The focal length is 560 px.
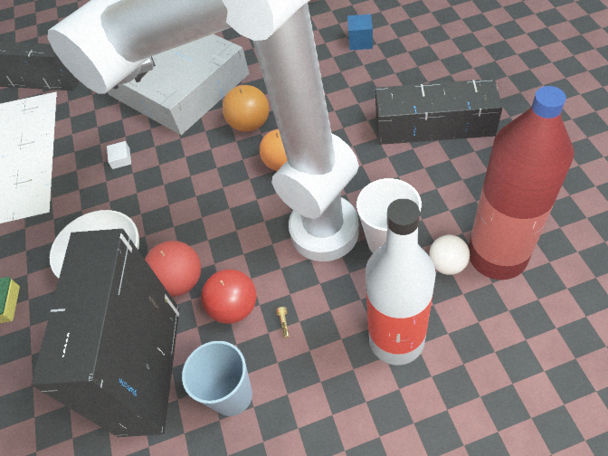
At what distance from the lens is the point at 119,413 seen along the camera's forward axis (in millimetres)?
644

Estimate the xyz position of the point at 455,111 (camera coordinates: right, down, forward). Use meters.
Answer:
(0.243, -0.187, 0.883)

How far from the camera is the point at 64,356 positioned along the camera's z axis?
1.858 feet

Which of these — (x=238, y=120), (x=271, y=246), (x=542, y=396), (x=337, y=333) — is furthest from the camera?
(x=238, y=120)

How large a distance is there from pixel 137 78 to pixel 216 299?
0.38 m

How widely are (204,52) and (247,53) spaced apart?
0.364 feet

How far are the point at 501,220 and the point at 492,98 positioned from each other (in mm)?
300

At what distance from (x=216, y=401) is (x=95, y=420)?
14.5cm

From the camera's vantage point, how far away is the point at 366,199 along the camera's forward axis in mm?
793

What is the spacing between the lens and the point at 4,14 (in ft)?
4.21

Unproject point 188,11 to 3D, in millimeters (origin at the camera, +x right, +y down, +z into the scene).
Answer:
(-109, -205, 537)

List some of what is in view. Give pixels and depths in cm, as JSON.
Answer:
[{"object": "box", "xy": [437, 111], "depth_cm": 88.5}, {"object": "block", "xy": [118, 155], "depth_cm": 97.7}]

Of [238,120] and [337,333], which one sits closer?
[337,333]

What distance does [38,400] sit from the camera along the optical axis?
772mm

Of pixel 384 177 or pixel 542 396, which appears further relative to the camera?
pixel 384 177

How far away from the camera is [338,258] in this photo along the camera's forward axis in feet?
2.73

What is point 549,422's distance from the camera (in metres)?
0.67

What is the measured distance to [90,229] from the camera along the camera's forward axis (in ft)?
2.95
